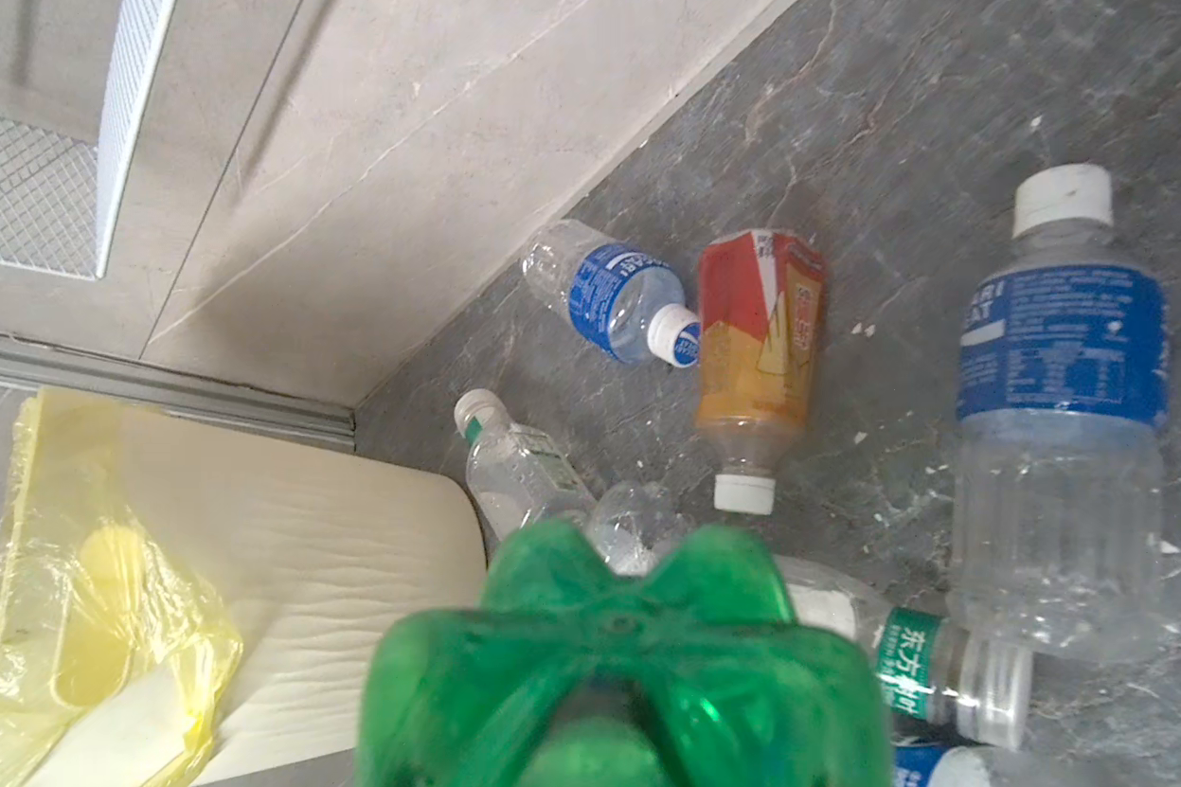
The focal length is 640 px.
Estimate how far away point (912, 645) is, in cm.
25.0
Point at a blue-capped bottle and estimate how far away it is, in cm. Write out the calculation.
Position in the image: (595, 278)
Endpoints: (591, 342), (639, 252)
Size in pixels = √((639 - 591)² + (342 - 252)²) = 102 px
Physical size ≈ 5.9 cm
Depth = focal length × physical size / size in pixels = 640 × 5.9 / 102 = 37.0 cm
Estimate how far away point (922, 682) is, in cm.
24.6
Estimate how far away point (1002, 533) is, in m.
0.222
